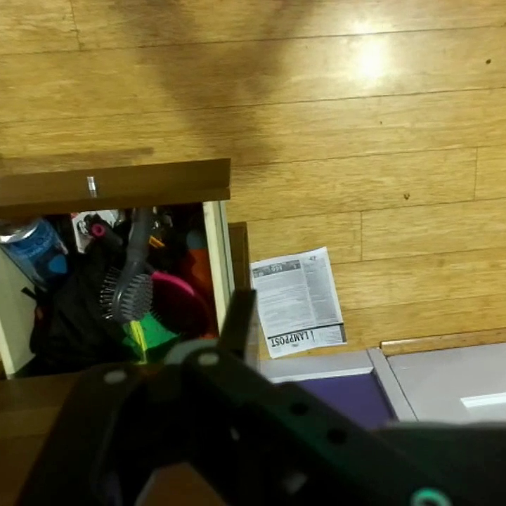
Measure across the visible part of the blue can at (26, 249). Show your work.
Actual span ≈ 6.9 cm
Edge pixels: (13, 262), (52, 226)
Span in the image = √((52 - 13)² + (262 - 226)²) = 53 px
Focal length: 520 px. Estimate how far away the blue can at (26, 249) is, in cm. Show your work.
Distance = focal length × actual span / span in the image = 520 × 6.9 / 53 = 67.7 cm
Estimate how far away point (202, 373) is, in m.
0.110
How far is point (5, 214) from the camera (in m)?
0.610
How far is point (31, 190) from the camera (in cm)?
68.0
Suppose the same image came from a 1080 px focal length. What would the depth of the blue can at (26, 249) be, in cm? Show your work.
Distance = focal length × actual span / span in the image = 1080 × 6.9 / 53 = 140.6 cm
